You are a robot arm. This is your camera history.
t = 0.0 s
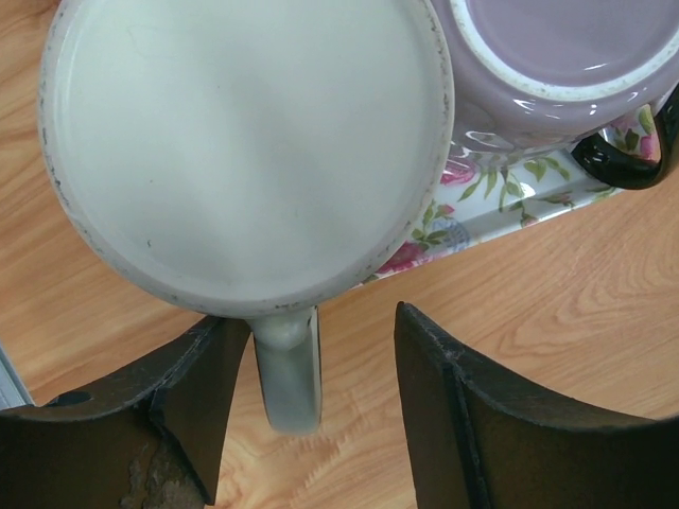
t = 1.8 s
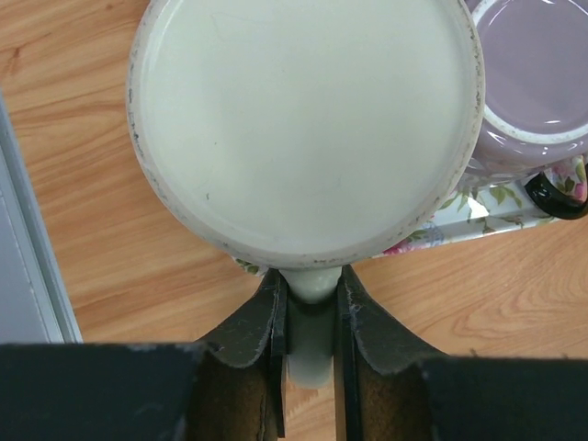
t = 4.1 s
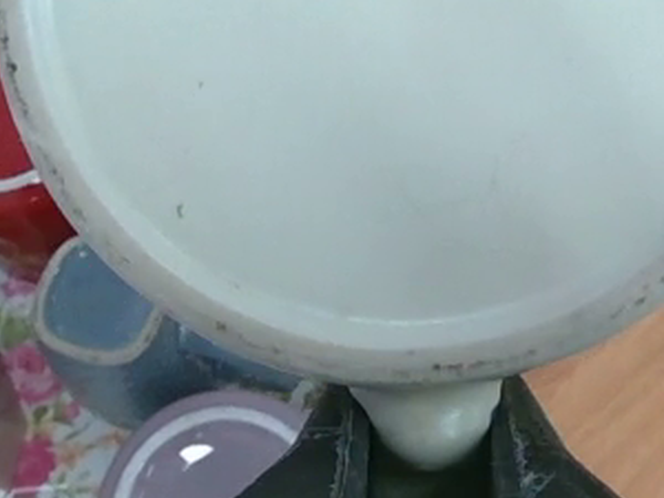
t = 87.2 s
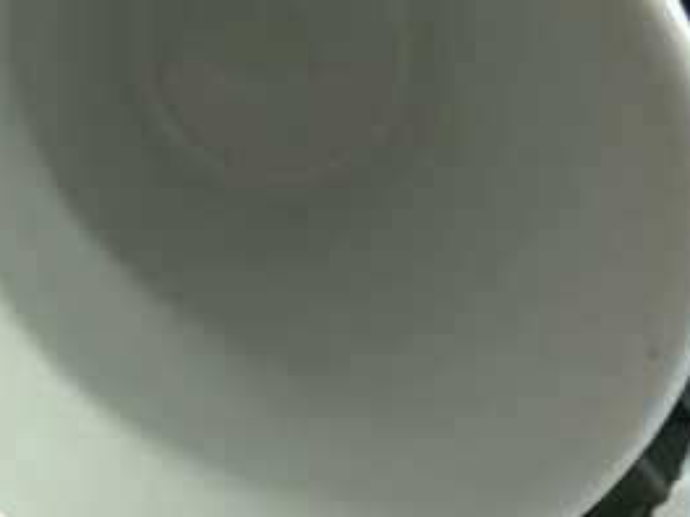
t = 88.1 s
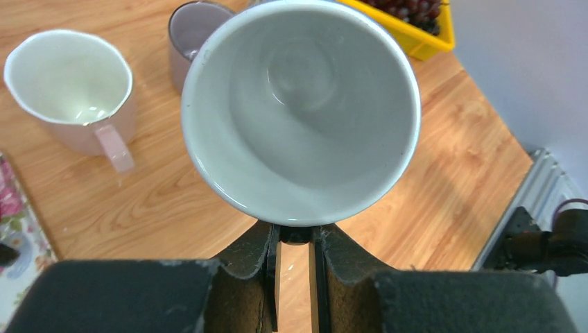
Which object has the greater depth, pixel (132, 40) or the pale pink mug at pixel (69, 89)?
pixel (132, 40)
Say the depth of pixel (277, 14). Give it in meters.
0.077
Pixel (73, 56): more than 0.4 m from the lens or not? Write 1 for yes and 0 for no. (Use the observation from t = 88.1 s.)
0
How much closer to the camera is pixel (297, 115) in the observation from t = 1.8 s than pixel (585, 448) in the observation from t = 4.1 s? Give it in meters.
0.286
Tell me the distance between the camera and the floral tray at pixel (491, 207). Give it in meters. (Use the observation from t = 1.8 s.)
0.237
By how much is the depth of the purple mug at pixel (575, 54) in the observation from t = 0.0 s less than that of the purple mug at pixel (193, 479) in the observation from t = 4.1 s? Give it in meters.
0.182
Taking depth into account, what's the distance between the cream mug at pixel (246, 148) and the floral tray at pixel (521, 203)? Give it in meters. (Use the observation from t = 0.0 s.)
0.151
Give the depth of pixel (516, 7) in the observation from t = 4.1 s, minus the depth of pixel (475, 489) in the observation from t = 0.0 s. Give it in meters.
0.032
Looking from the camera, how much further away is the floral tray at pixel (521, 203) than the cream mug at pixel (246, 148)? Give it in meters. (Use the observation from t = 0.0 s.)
0.108
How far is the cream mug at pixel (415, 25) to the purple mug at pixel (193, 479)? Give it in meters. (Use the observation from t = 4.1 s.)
0.233
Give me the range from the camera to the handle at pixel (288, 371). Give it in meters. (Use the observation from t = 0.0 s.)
0.126
